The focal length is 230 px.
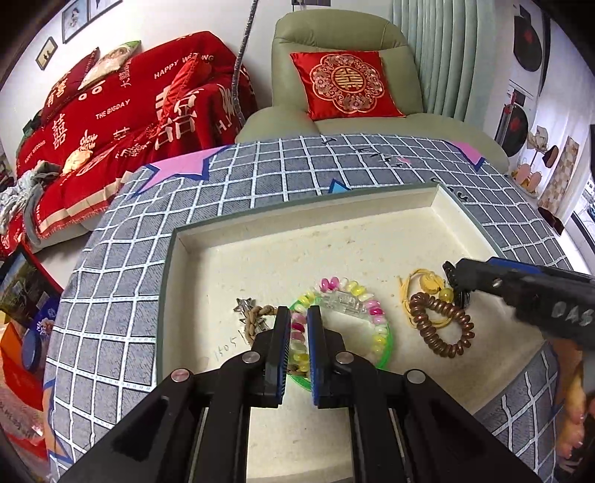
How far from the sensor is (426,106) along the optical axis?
3.028 feet

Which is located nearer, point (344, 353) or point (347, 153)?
point (344, 353)

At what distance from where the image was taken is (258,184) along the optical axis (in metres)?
0.28

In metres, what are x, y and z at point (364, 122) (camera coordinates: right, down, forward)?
(0.237, -0.488, 0.721)

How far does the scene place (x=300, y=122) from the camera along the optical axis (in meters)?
0.64

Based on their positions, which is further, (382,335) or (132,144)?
(132,144)

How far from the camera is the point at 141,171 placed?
0.35m

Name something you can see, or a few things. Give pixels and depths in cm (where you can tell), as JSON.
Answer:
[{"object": "pastel bead bracelet", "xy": [357, 293]}, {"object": "small silver star charm", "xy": [243, 305]}, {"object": "green plastic ring", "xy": [386, 353]}, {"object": "red cushion", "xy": [346, 83], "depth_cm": 71.2}, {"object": "cream tray", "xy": [427, 208], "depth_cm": 23.8}, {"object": "brown spiral hair tie", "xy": [442, 327]}]

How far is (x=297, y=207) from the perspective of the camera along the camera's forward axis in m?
0.20

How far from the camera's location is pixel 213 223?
0.19 metres

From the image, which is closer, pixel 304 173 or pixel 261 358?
pixel 261 358

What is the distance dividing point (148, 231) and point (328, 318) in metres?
0.23

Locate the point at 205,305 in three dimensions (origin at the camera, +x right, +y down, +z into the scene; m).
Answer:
(-0.077, 0.041, 0.172)

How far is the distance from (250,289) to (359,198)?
131mm

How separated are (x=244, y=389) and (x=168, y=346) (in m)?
0.10

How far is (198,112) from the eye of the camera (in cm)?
58.3

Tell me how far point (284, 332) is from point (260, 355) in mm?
17

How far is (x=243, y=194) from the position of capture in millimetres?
269
